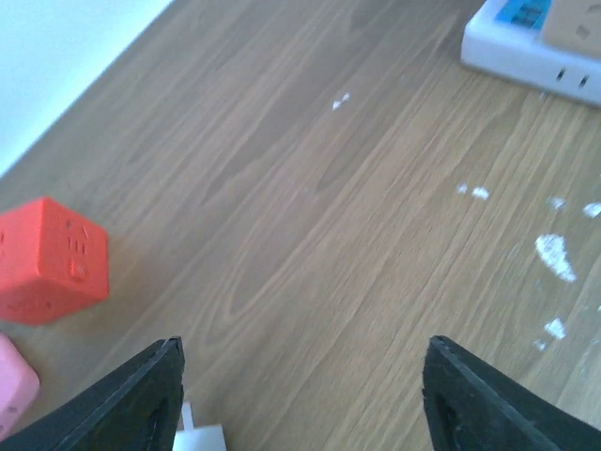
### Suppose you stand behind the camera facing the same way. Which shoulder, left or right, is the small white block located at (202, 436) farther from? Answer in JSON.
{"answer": "right"}

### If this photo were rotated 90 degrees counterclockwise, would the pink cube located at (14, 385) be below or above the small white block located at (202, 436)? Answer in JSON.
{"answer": "below"}

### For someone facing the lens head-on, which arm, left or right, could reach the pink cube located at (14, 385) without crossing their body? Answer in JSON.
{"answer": "right"}

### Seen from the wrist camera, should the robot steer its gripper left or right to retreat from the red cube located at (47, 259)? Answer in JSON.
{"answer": "right"}

